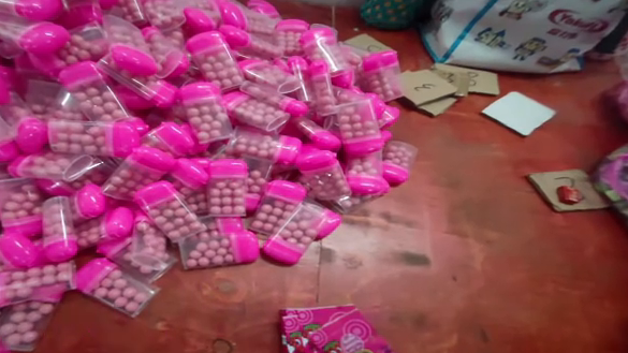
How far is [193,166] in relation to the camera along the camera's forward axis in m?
0.300

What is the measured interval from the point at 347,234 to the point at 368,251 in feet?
0.095

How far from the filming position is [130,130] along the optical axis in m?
0.264

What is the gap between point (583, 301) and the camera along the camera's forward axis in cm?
37.0

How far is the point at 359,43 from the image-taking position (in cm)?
56.2

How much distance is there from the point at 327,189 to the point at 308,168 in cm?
4.1

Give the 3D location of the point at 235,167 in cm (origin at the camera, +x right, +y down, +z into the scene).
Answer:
(-7.5, -1.0, 31.3)

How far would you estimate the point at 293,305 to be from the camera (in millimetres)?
294

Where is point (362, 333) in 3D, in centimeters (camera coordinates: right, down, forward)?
(3.9, 17.4, 28.0)

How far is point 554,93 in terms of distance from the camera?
580 mm

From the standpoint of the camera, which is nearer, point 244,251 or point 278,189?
point 244,251

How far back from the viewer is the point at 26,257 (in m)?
0.235

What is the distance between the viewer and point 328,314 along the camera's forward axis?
0.925ft

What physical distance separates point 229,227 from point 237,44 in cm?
23.8

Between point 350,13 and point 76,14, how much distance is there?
46.2 cm

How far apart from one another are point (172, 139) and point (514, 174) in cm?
40.5

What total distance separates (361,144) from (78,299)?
12.94 inches

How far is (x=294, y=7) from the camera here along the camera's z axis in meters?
0.611

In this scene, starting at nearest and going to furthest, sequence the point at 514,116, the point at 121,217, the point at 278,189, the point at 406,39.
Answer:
the point at 121,217
the point at 278,189
the point at 514,116
the point at 406,39

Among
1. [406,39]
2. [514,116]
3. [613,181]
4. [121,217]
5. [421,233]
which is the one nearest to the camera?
[121,217]

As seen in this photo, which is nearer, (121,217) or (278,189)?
(121,217)

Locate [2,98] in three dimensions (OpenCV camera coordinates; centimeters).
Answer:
(-26.3, -8.8, 25.1)
